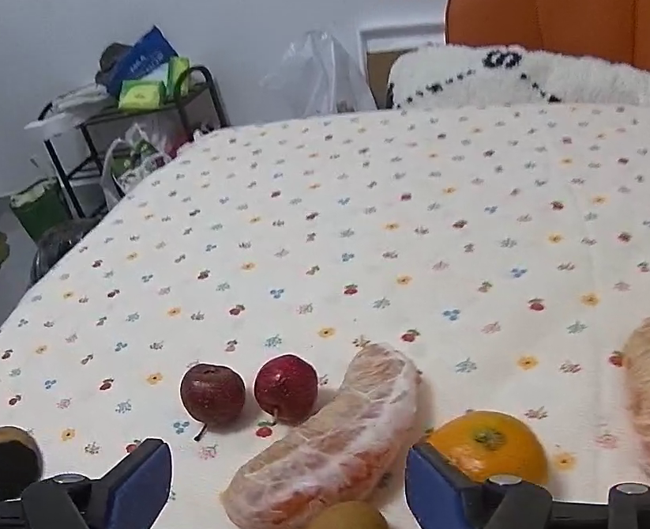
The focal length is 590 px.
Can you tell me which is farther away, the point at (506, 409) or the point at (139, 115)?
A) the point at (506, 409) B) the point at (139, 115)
B
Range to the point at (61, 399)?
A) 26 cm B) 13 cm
A
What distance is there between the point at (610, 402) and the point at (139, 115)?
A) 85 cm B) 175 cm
B
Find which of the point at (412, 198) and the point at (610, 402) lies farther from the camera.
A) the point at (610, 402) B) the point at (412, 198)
B
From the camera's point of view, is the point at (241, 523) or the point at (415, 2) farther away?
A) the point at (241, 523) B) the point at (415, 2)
B
